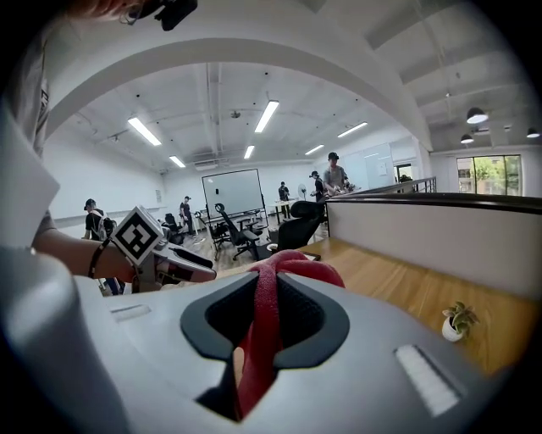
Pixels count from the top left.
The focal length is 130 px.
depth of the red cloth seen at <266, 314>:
0.08 m.
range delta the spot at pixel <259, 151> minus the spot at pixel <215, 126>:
2.27 m.
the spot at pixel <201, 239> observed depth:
4.23 m.
